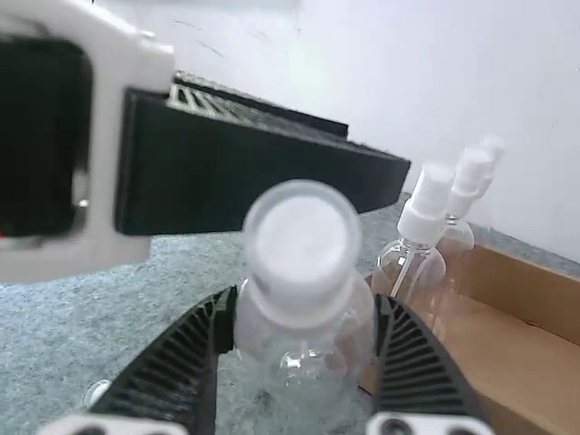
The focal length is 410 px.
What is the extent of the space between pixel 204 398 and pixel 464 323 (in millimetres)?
317

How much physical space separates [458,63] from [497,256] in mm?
270

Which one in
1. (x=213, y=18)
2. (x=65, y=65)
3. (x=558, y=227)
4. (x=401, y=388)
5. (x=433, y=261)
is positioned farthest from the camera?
(x=213, y=18)

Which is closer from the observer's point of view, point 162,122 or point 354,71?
point 162,122

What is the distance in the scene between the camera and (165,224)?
0.073 metres

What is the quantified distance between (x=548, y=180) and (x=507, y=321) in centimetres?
19.8

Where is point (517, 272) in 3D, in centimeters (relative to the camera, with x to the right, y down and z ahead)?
(18.4, 4.5, 34.5)

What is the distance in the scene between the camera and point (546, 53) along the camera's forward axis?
0.433m

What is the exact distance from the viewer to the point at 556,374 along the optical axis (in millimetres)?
309

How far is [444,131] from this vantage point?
1.768 ft

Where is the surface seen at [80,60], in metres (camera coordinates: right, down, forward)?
(-0.032, -0.023, 0.059)

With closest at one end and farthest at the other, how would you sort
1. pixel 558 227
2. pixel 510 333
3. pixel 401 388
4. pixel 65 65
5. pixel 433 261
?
pixel 65 65 < pixel 401 388 < pixel 433 261 < pixel 510 333 < pixel 558 227

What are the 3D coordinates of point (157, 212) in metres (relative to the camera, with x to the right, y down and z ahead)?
(-0.025, -0.001, 0.072)

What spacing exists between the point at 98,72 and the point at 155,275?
344mm

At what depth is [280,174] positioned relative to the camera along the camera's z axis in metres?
0.081

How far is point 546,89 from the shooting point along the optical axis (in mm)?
443

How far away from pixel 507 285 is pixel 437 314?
6.6cm

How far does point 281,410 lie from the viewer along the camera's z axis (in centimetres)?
26.1

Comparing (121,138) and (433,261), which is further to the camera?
(433,261)

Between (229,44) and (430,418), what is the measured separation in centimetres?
85.5

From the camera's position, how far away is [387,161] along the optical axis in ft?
0.318

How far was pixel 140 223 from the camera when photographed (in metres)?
0.071

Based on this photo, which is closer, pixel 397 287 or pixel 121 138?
pixel 121 138
